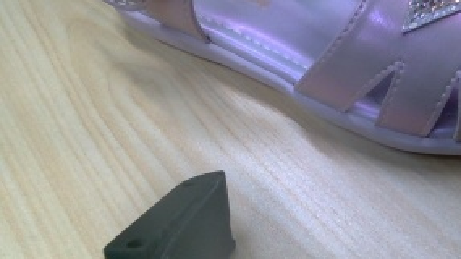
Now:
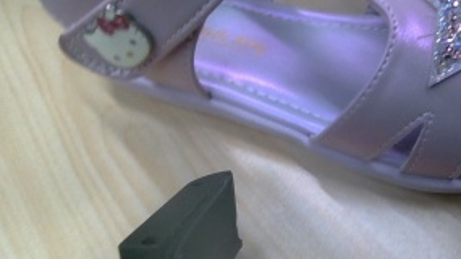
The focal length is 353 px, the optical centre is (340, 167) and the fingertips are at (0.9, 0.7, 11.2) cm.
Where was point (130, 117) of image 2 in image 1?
[140, 60]
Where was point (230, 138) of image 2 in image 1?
[228, 85]
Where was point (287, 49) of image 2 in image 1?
[287, 4]
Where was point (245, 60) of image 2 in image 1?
[247, 12]
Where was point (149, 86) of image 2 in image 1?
[156, 27]
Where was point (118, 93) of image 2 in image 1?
[131, 35]
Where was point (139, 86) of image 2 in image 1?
[148, 27]
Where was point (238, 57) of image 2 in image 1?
[241, 9]
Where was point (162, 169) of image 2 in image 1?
[167, 117]
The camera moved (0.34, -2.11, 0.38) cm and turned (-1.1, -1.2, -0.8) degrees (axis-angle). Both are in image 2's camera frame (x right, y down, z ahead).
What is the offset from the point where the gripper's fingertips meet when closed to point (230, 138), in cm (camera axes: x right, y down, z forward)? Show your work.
In image 1: (228, 85)
Lens distortion: small
Without the rotation = (228, 85) rotated by (1.1, 1.2, 0.8) degrees = (237, 77)
Disparity in y = 77 - 138 = -61 px
Pixels from centre = 77 - 167 = -90 px
Depth = (focal length · move down - pixels from centre · move ahead) / disparity = (353 · (-2.11) - (-90) · 0.38) / (-61) = (-744.83 - (-34.2)) / (-61) = -710.63 / (-61) = 11.6 cm
Right of the camera = (x - centre x) · depth / focal length = (230 - 340) · 11.6 / 353 = -3.6 cm
Down from the camera = (y - centre y) · depth / focal length = (138 - 167) · 11.6 / 353 = -1.0 cm
From the fingertips = (right, down, depth) - fingertips = (-3.6, -1.0, 11.6) - (0.9, 0.7, 11.2) = (-4.5, -1.7, 0.4) cm
Between the fingers? maybe
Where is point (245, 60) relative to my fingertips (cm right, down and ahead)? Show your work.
In image 1: (247, 12)
Lens distortion: small
Without the rotation = (247, 12) rotated by (1.1, 1.2, 0.8) degrees = (256, 3)
Disparity in y = 3 - 60 = -57 px
Pixels from centre = 3 - 167 = -164 px
Depth = (focal length · move down - pixels from centre · move ahead) / disparity = (353 · (-2.11) - (-164) · 0.38) / (-57) = (-744.83 - (-62.32)) / (-57) = -682.51 / (-57) = 12.0 cm
Right of the camera = (x - centre x) · depth / focal length = (245 - 340) · 12.0 / 353 = -3.2 cm
Down from the camera = (y - centre y) · depth / focal length = (60 - 167) · 12.0 / 353 = -3.6 cm
From the fingertips = (right, down, depth) - fingertips = (-3.2, -3.6, 12.0) - (0.9, 0.7, 11.2) = (-4.1, -4.3, 0.8) cm
Between the fingers? no
